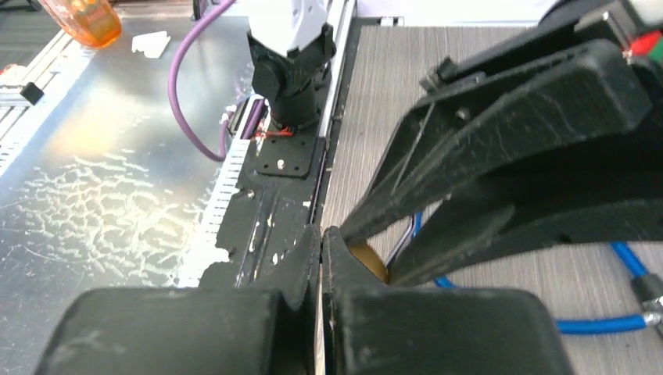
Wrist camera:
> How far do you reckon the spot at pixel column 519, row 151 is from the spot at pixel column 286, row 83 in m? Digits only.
0.296
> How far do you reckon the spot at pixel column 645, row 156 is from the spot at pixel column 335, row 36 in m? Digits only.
0.535
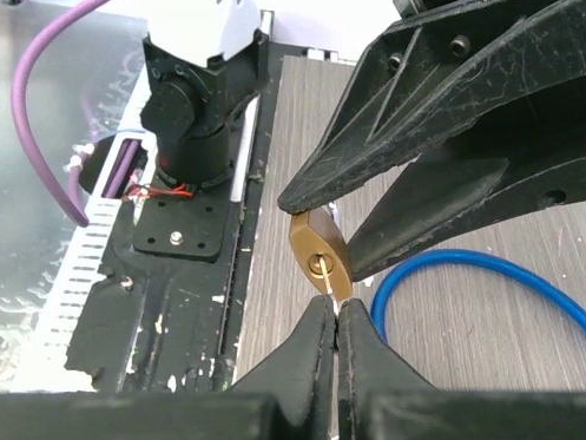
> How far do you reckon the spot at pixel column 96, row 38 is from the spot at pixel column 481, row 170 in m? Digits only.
0.556
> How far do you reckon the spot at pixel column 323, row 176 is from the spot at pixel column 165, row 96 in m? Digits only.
0.243
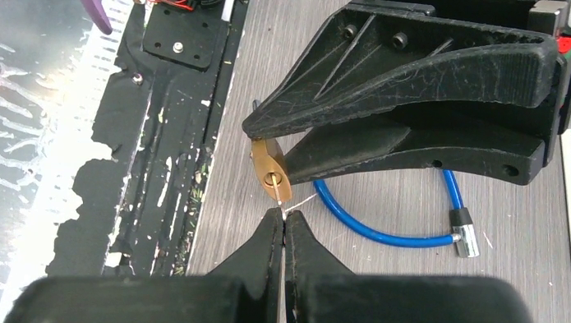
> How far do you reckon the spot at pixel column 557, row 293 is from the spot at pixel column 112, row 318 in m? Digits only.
0.627
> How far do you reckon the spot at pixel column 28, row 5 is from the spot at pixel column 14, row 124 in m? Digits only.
0.118
